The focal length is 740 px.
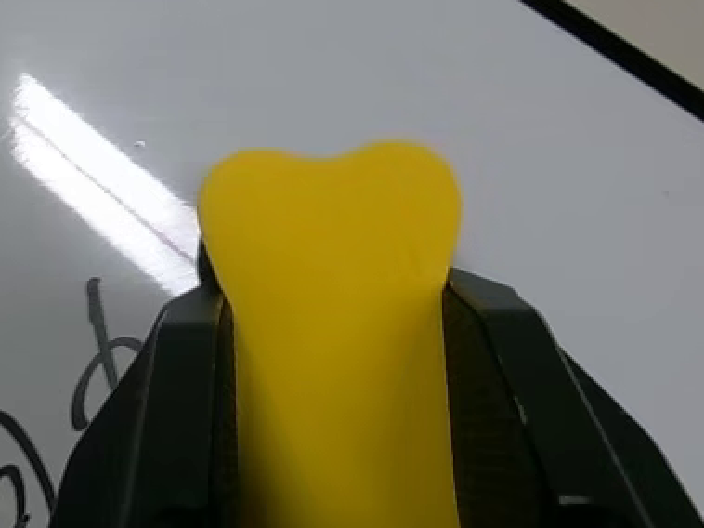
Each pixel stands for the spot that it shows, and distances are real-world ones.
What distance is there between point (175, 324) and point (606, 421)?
0.045 meters

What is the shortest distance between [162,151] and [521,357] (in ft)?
0.218

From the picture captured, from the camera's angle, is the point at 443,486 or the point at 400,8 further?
the point at 400,8

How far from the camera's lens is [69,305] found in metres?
0.107

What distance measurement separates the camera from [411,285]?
0.316 ft

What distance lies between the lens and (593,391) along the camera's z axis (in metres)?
0.077

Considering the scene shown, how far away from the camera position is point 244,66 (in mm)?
119

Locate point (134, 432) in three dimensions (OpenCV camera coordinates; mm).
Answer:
(-20, 16, 67)

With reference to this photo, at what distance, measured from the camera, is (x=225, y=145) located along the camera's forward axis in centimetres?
11.6

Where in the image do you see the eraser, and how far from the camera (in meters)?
[335, 328], 0.093 meters

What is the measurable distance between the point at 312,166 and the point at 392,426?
35mm

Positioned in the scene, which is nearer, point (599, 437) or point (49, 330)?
point (599, 437)

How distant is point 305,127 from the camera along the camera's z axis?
11.7 centimetres

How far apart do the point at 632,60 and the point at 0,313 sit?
0.108 metres

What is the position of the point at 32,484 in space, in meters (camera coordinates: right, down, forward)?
(-0.045, 0.031, 0.099)

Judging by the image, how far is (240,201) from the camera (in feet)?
0.315

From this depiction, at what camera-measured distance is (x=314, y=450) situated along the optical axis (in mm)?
88
